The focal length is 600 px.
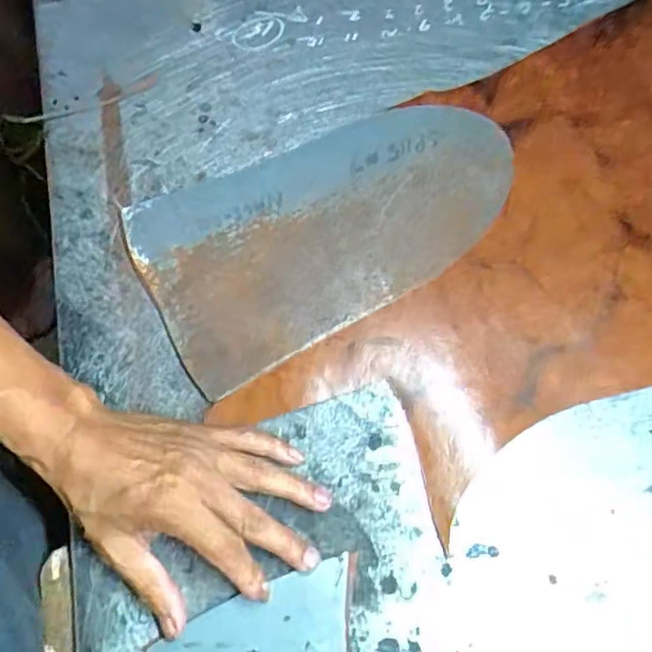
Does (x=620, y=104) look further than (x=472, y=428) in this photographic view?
Yes

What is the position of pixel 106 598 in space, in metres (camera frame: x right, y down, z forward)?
(-0.131, 0.163, 0.361)

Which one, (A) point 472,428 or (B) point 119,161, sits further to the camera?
(B) point 119,161

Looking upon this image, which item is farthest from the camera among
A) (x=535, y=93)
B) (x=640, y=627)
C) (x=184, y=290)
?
(x=535, y=93)

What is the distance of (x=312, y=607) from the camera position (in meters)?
0.359

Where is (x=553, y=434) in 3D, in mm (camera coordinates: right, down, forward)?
(150, 71, 396)

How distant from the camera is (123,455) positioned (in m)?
0.345

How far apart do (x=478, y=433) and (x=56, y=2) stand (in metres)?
0.508

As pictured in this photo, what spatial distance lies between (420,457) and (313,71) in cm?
32.9

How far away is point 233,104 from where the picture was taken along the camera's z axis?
0.498 meters

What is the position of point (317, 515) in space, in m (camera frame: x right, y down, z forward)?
(-0.005, 0.119, 0.378)

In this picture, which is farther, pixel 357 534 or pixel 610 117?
pixel 610 117

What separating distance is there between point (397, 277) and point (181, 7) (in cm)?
31.7

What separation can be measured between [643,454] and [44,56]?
1.835ft

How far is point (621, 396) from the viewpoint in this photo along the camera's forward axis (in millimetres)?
402

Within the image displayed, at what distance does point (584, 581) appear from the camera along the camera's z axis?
1.195ft

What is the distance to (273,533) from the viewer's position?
357 millimetres

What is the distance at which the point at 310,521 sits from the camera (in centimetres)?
37.8

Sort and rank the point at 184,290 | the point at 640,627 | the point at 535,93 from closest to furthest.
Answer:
the point at 640,627 < the point at 184,290 < the point at 535,93

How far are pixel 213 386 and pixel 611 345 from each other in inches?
10.72

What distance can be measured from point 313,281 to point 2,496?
244mm

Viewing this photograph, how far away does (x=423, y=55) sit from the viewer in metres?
0.510

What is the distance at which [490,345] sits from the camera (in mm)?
413
